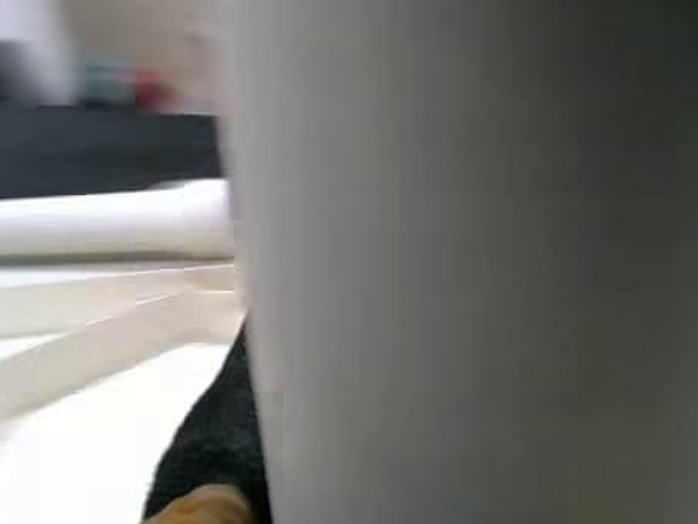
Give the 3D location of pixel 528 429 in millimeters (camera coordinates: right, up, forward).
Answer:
(16, -15, 56)

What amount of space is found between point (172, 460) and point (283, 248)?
29 mm

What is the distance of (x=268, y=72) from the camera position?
5.1cm

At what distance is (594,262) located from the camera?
0.159ft

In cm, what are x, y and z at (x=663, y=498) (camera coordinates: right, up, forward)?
(3.1, -2.3, 5.9)

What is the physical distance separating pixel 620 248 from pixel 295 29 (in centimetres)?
3.0

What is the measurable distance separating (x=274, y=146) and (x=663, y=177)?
0.101 ft

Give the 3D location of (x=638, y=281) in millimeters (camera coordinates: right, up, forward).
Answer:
(23, -2, 49)

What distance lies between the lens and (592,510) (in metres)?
0.060

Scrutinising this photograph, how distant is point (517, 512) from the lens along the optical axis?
0.061 m

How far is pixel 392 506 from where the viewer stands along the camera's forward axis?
0.063m

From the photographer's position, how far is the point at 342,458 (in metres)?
0.063

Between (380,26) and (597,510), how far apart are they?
50 millimetres

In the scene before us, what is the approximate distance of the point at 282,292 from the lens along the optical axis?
60 millimetres

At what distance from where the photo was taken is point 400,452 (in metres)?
0.060

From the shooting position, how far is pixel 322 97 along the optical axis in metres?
0.049

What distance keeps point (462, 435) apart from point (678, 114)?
1.29 inches
